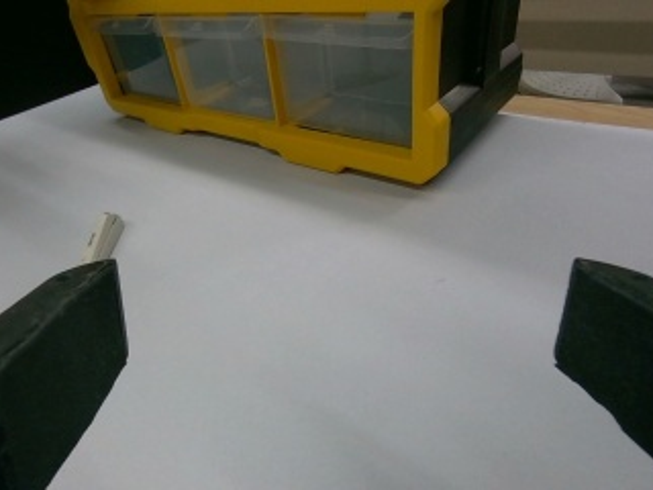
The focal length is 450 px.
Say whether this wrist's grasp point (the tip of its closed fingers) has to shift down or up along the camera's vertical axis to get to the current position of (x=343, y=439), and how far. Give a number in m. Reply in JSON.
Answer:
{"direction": "down", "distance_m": 0.066}

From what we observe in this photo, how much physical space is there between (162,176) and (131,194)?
0.103 feet

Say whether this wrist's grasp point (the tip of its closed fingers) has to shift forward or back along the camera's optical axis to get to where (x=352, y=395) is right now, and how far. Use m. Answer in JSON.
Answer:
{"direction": "forward", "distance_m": 0.068}

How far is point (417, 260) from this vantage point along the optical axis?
242mm

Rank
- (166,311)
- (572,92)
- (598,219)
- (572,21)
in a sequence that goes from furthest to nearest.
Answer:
(572,92)
(572,21)
(598,219)
(166,311)

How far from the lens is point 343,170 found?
0.330 m

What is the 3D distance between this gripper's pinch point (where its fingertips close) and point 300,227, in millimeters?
167

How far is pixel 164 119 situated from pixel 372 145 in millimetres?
238

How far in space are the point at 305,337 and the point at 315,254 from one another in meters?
0.062

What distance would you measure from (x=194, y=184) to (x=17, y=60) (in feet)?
2.658

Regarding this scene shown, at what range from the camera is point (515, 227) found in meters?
0.255

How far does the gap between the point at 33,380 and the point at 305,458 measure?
122 mm

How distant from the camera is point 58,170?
1.287 ft

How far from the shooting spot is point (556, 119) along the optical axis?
14.28 inches

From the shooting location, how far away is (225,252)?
26.8cm

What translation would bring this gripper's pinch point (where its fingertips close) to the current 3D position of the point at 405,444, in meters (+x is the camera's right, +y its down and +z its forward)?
(0.026, 0.066, 0.049)

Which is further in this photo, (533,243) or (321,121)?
(321,121)

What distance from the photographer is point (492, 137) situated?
1.131 ft

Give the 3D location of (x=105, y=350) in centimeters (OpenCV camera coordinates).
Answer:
(-4.1, 1.9, 7.9)

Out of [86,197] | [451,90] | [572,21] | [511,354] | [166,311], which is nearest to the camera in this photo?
[511,354]

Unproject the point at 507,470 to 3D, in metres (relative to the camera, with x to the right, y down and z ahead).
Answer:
(0.060, 0.075, 0.151)

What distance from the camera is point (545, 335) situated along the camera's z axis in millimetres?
193

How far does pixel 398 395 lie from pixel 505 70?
25.4cm

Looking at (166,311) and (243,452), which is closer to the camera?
(243,452)

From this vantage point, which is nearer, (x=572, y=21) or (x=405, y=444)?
(x=405, y=444)

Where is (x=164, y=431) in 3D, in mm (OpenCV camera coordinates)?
(-66, 76, 175)

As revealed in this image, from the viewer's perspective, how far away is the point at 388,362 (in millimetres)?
192
